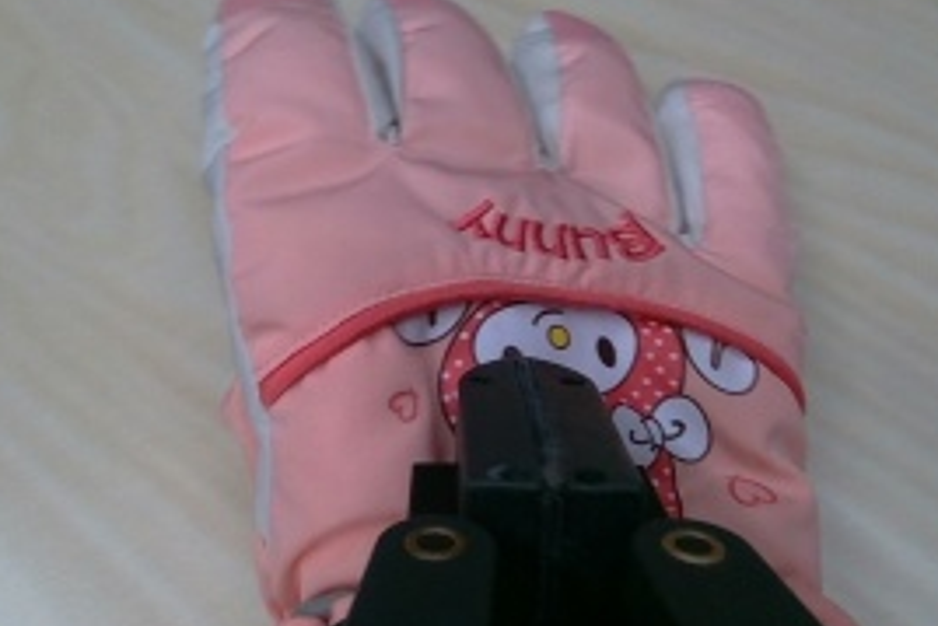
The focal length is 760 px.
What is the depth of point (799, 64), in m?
0.183
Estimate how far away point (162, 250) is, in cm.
17.3
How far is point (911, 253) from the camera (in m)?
0.160
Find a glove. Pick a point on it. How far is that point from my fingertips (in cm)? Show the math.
Where the fingertips would meet: at (503, 407), depth ≈ 11.2 cm
Glove: at (477, 215), depth ≈ 12.5 cm
Ahead = object depth − fingertip depth = 12.5 − 11.2 = 1.3 cm
Right of the fingertips ≈ -0.3 cm
Down from the fingertips ≈ -3.1 cm
Straight-line distance = √(ahead² + right² + down²) = √(1.3² + (-0.3)² + (-3.1)²) = 3.4 cm
